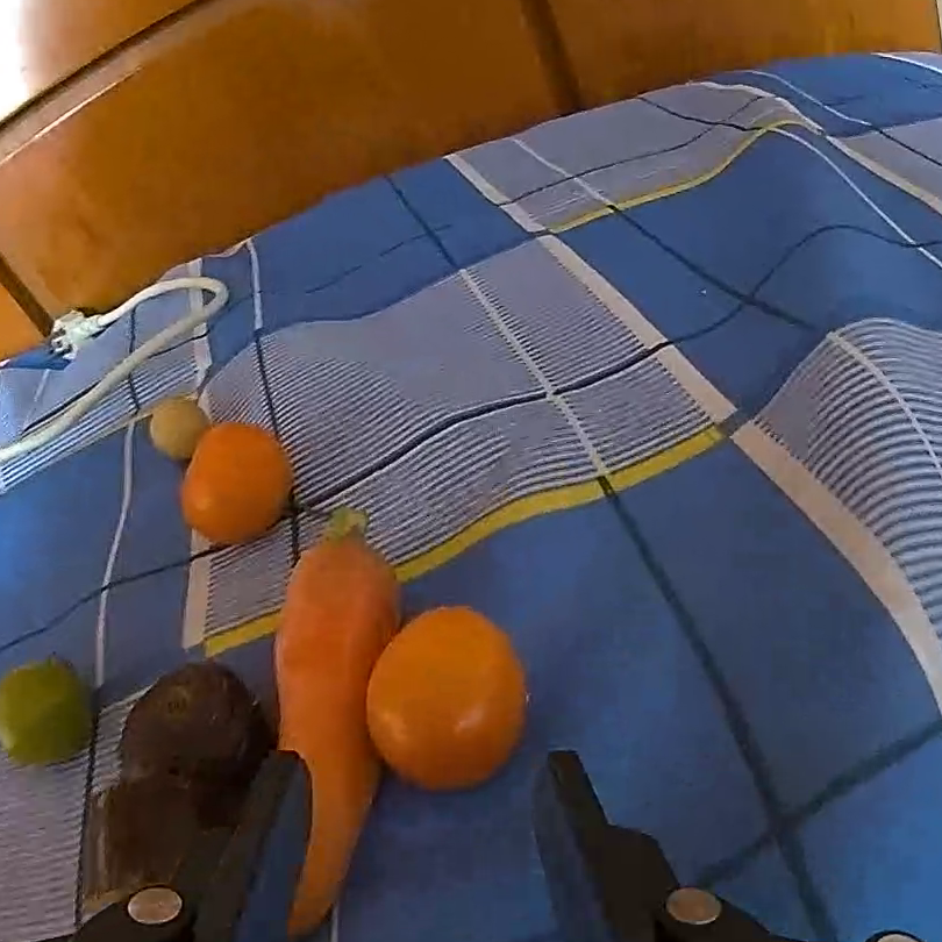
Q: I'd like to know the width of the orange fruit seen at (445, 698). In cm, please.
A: Approximately 3.3 centimetres
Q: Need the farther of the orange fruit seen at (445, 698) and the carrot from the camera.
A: The carrot
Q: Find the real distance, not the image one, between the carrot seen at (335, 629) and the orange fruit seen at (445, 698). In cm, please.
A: Approximately 3.8 centimetres
